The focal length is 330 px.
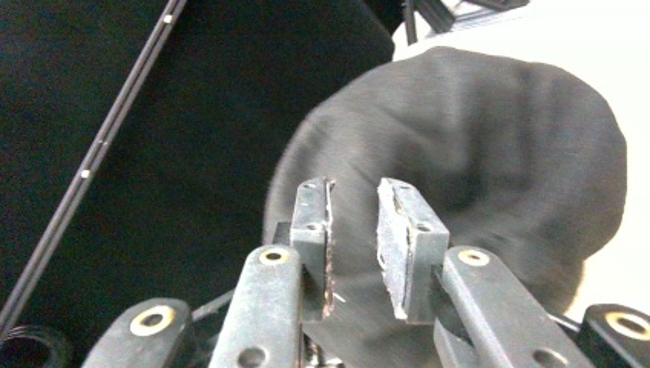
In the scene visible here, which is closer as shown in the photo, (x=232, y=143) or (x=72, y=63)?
(x=72, y=63)

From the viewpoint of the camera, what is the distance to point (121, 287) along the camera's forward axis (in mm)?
1136

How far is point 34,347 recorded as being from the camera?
1081 millimetres

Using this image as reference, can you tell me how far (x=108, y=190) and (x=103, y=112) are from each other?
0.789 feet

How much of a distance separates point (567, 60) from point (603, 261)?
0.867ft

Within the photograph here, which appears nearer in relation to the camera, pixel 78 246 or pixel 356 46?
pixel 78 246

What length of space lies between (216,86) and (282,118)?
0.249m

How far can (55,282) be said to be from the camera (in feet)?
3.405

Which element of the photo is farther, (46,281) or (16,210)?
(46,281)

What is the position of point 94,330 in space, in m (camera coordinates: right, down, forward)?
(-0.797, 0.509, 1.145)

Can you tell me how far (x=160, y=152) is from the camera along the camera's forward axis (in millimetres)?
1058

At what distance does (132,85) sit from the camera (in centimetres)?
95.8

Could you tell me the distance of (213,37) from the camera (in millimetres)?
1044

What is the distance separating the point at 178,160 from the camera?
1.089 meters

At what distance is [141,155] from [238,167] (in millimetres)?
305

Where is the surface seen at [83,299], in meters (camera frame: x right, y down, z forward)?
(-0.797, 0.385, 1.094)

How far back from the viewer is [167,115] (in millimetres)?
1039
